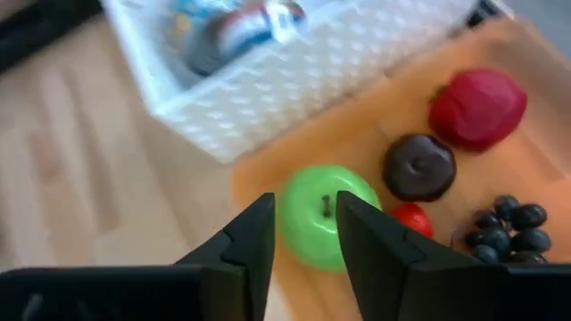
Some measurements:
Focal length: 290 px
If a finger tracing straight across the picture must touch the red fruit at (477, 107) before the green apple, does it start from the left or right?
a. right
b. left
a
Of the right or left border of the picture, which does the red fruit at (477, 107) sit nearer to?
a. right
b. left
a
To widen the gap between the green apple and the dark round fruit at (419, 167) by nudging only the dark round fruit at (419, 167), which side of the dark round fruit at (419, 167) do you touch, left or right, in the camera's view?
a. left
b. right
a
